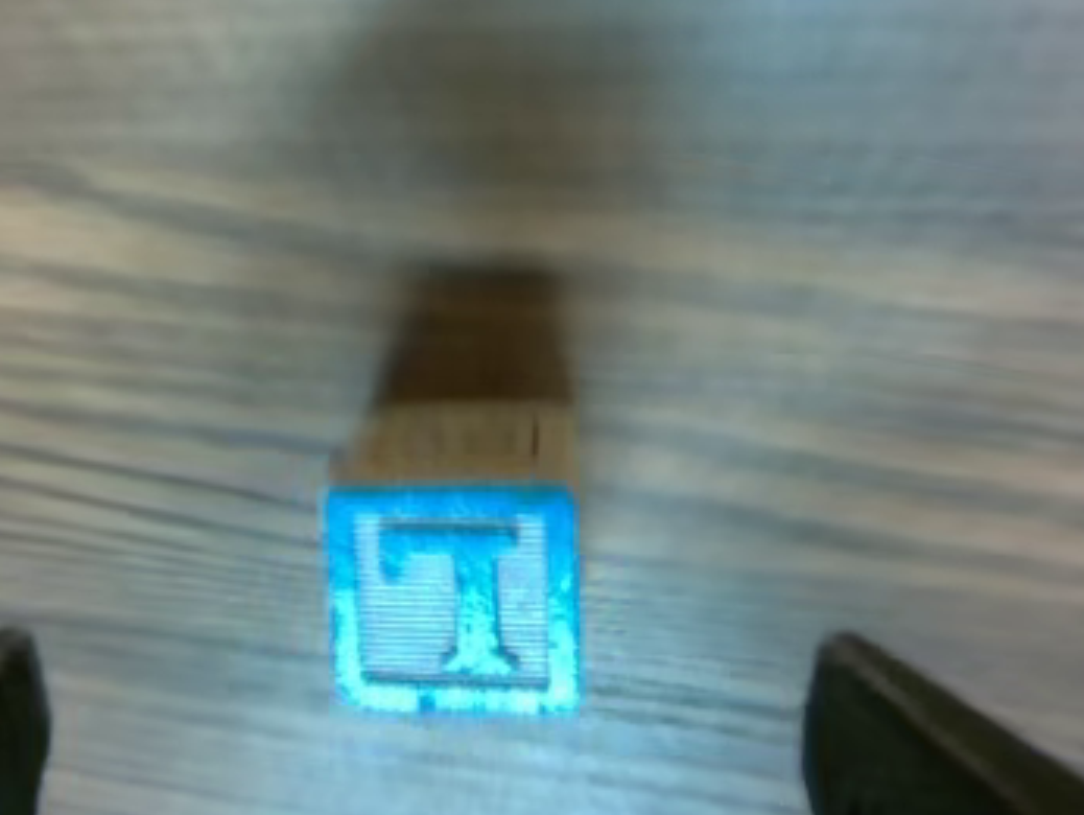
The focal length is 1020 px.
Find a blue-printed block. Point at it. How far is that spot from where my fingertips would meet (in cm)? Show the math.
Where the fingertips would meet: at (417, 685), depth ≈ 9.5 cm
Blue-printed block: at (452, 553), depth ≈ 11.5 cm
Ahead = object depth - fingertip depth = 11.5 - 9.5 = 2.0 cm
Right of the fingertips ≈ 0.4 cm
Down from the fingertips ≈ -0.8 cm
Straight-line distance = sqrt(ahead^2 + right^2 + down^2) = sqrt(2.0^2 + 0.4^2 + (-0.8)^2) = 2.2 cm
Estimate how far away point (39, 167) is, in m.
0.145
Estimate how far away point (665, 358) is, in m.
0.139
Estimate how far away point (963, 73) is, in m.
0.126
